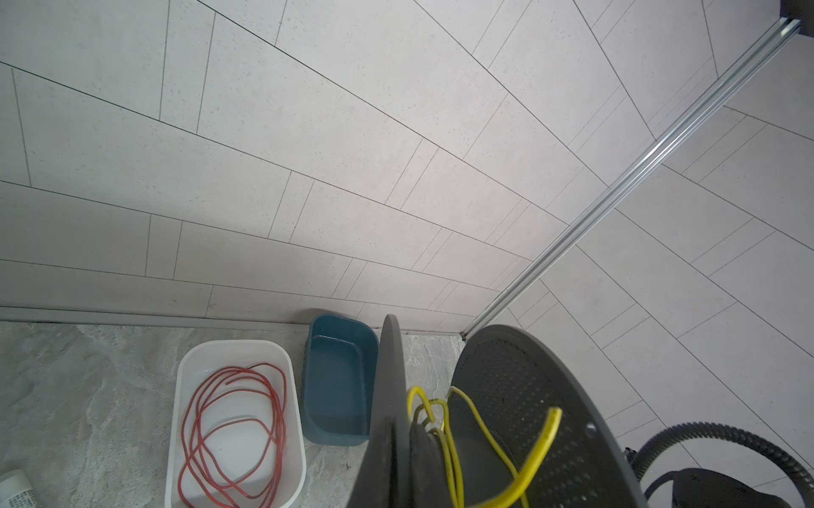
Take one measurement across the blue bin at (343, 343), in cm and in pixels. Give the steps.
Real span ≈ 24.7 cm
Edge pixels: (331, 444), (345, 318)
Span in pixels = √((345 - 331)² + (444 - 318)²) = 127 px
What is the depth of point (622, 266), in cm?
70.9
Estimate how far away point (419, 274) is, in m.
0.723
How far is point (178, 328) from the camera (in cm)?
51.1
